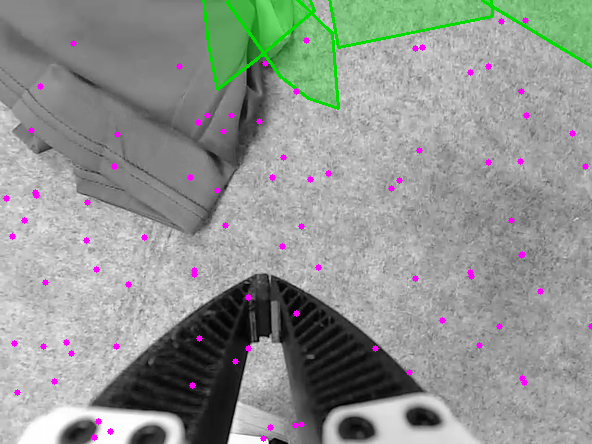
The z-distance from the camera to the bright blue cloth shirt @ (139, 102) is 9 inches.
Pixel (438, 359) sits 11 inches from the camera.
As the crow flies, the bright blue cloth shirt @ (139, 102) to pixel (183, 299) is 5 inches.
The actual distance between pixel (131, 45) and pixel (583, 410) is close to 14 inches.
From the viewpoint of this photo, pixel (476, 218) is 11 inches away.
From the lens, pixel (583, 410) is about 11 inches away.
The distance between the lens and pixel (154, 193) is 9 inches.
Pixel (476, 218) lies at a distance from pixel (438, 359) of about 4 inches.
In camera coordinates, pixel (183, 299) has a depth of 10 inches.
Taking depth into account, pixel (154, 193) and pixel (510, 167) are 9 inches apart.
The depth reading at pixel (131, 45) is 8 inches.
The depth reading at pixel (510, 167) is 10 inches.
